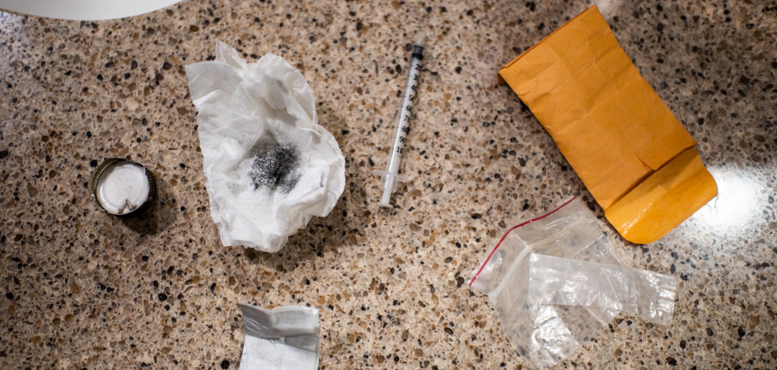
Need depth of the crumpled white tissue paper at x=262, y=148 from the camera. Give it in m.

approx. 0.253 m

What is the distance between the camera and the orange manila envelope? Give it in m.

approx. 0.265 m

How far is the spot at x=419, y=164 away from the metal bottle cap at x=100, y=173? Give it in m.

approx. 0.156 m

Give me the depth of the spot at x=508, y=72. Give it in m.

approx. 0.267 m

